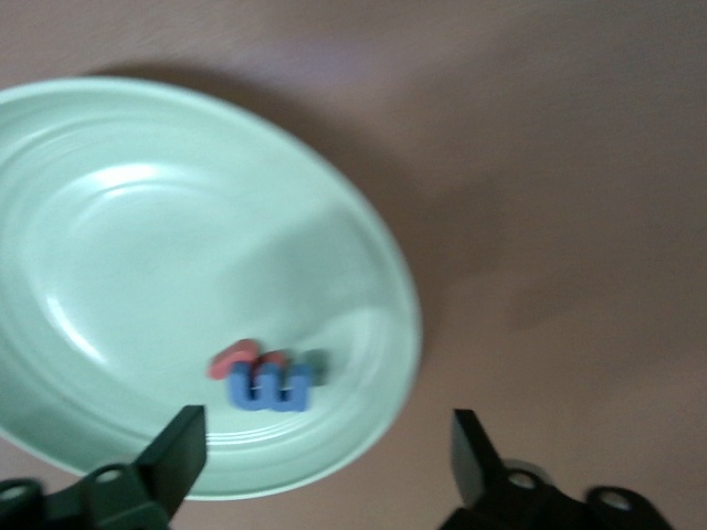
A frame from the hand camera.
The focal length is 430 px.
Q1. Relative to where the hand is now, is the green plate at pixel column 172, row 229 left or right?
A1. Going by the photo, left.

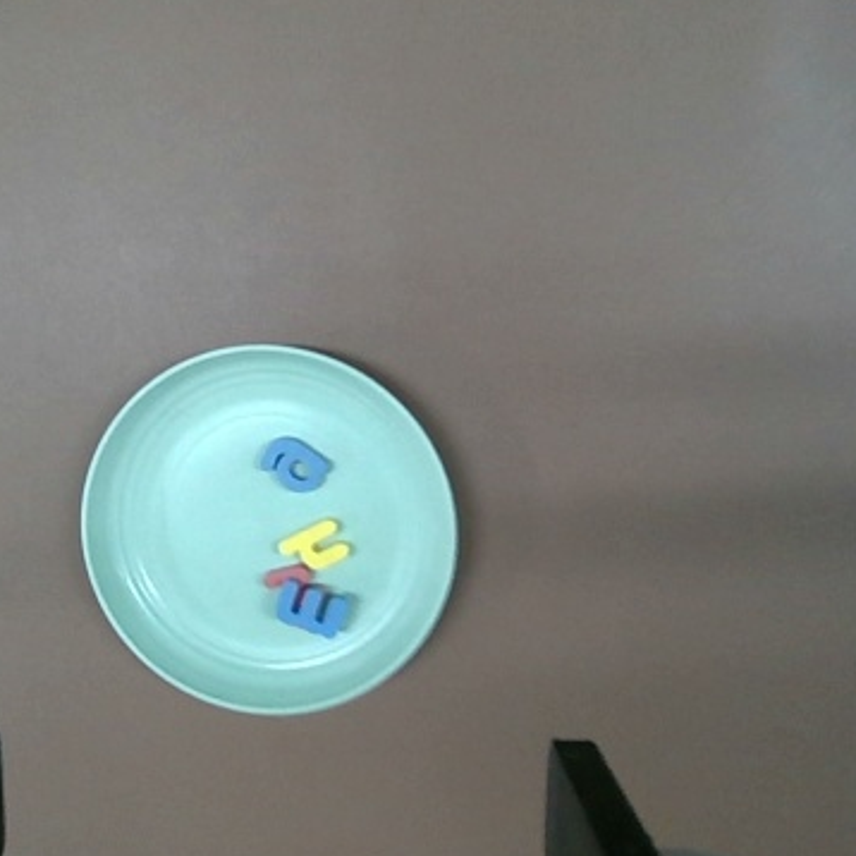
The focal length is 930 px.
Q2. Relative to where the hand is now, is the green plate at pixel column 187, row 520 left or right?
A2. Going by the photo, left.

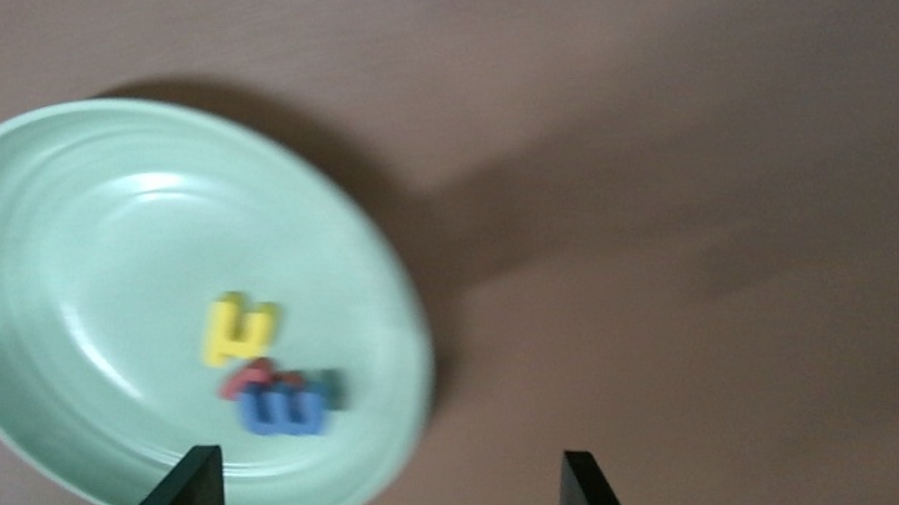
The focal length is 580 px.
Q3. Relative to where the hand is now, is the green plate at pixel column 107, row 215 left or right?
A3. Going by the photo, left.

